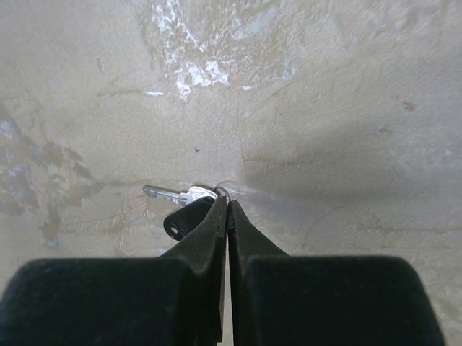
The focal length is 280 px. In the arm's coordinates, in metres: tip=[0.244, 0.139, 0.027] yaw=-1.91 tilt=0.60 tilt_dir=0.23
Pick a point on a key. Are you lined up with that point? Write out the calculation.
Key: at (183, 198)
Going straight down, the gripper lands at: (243, 193)
Offset right in the image ≈ -0.039 m
Offset up in the image ≈ -0.009 m
Image right, in the arm's axes = (cos(yaw), sin(yaw)) = (cos(-1.91), sin(-1.91)) = (-0.333, -0.943)
Image up, in the arm's axes = (-sin(yaw), cos(yaw)) = (0.943, -0.333)
Move = offset right · image right + offset up · image up = -0.039 · (-0.333, -0.943) + (-0.009) · (0.943, -0.333) = (0.005, 0.040) m
New position = tip + move = (0.244, 0.139) + (0.005, 0.040) = (0.249, 0.179) m
Length of the move = √(0.005² + 0.040²) = 0.040 m
Lined up (within 0.02 m)? 0.040 ≥ 0.02, so no
